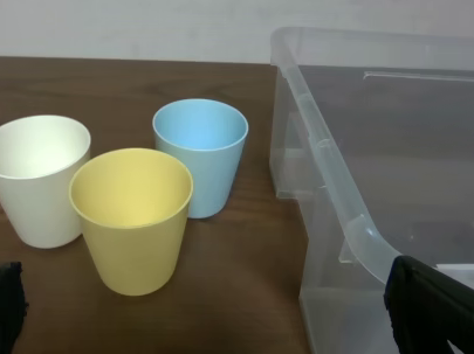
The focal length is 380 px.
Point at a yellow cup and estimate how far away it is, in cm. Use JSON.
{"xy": [131, 186], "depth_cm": 27.9}
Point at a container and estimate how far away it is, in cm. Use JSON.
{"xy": [420, 139], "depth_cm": 40.7}
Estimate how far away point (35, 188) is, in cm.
24.9
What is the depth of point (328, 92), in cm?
36.9
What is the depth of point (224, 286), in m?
0.28
